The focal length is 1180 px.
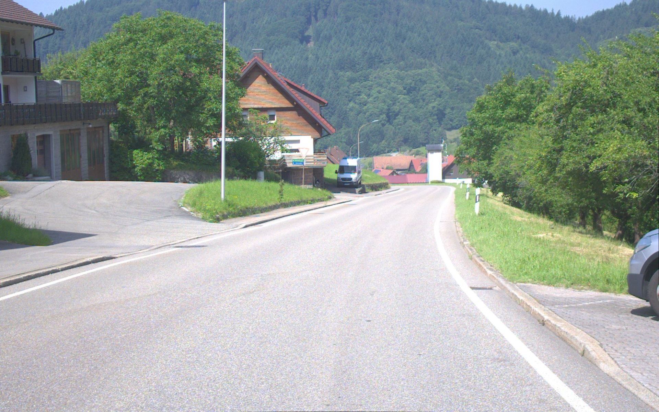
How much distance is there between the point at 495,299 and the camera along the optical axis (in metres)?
15.4

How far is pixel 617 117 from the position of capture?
28.2 m

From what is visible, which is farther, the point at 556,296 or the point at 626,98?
the point at 626,98

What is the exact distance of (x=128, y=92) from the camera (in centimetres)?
7799

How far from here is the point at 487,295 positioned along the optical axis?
15938mm

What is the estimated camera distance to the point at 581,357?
1058 cm

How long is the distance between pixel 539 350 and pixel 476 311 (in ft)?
10.3

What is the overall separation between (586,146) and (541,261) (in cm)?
1039

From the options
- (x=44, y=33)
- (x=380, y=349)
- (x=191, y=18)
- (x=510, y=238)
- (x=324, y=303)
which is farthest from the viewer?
(x=191, y=18)

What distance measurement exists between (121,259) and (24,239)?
4.86 m

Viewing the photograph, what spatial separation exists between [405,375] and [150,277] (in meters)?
9.77

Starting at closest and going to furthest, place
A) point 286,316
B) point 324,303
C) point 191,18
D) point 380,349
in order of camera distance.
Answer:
point 380,349 < point 286,316 < point 324,303 < point 191,18

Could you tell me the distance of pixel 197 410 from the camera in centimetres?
795

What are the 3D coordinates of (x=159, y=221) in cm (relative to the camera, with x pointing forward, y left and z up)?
(3742, 533, -63)

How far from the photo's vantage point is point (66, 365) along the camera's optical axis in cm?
984

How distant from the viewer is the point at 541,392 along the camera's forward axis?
8691 mm

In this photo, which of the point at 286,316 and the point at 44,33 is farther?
the point at 44,33

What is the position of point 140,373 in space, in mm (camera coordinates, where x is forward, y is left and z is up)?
(9399, 1491, -1365)

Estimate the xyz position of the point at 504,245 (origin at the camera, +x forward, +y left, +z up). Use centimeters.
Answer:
(2328, -350, -86)

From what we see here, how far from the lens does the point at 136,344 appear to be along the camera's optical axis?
36.2 feet

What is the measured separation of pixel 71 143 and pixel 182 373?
203 feet

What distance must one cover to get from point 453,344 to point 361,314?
255 centimetres

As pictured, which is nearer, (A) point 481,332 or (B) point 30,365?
(B) point 30,365
